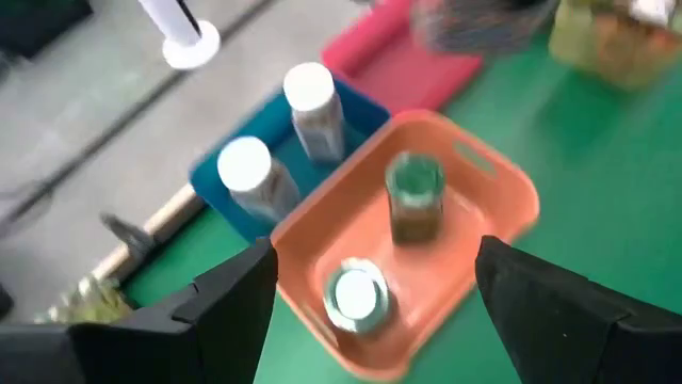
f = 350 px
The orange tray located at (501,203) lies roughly 25.1 cm from the fingertips.
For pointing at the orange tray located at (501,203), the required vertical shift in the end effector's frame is down.
